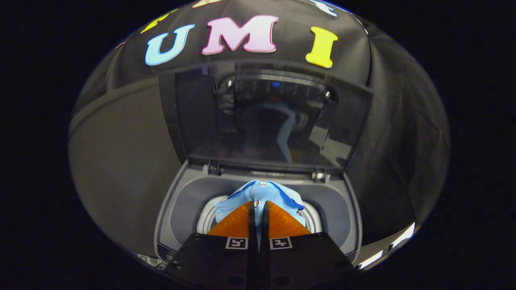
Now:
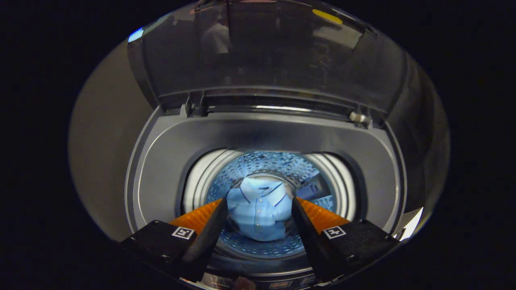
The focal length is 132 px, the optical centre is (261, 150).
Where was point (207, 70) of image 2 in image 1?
[222, 148]
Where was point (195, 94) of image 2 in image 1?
[213, 160]
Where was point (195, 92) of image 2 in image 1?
[214, 159]
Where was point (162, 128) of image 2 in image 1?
[189, 178]
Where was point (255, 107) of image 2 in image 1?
[249, 172]
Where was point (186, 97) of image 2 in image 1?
[208, 161]
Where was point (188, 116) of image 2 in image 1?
[208, 173]
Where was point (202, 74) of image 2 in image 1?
[219, 150]
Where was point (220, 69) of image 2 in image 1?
[231, 149]
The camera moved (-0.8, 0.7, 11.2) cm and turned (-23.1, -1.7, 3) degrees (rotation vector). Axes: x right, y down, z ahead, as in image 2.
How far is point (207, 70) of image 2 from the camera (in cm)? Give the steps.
Same point in image 1: (222, 148)
Lens distortion: too large to triangulate
Depth by eye: about 11.3 cm
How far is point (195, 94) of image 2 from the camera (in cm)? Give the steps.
Same point in image 1: (213, 160)
Lens distortion: too large to triangulate
Depth by eye: about 13.6 cm
